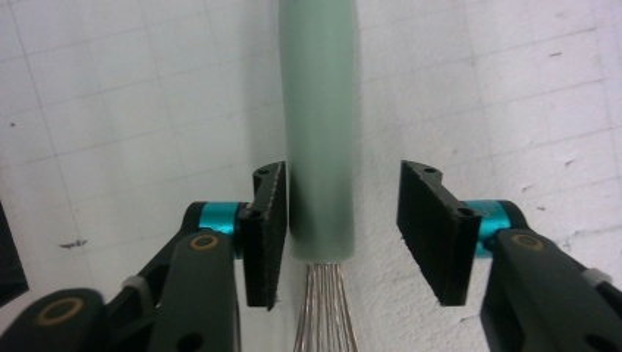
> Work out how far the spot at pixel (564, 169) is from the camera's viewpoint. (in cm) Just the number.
12.3
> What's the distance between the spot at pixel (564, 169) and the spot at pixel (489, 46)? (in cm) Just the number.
5.6
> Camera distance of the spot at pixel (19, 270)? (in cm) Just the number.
12.6
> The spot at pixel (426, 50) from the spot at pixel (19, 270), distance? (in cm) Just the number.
18.0
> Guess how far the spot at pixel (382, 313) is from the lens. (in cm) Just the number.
12.6
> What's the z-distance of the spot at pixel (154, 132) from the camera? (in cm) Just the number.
12.2
